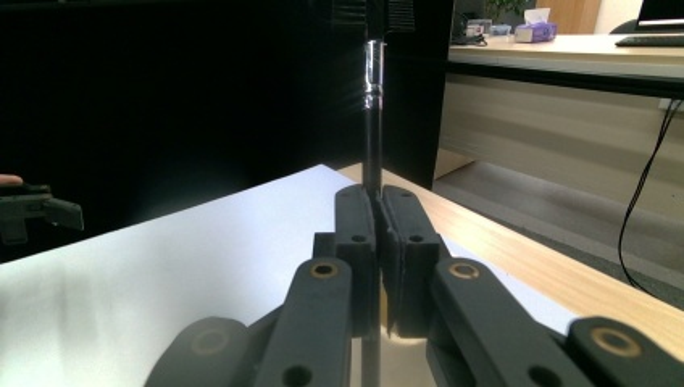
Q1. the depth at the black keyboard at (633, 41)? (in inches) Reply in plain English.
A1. Seen from the camera, the black keyboard at (633, 41) lies at a depth of 46.5 inches.

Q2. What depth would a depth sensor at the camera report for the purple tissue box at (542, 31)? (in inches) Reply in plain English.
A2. The camera sees the purple tissue box at (542, 31) at a depth of 56.9 inches.

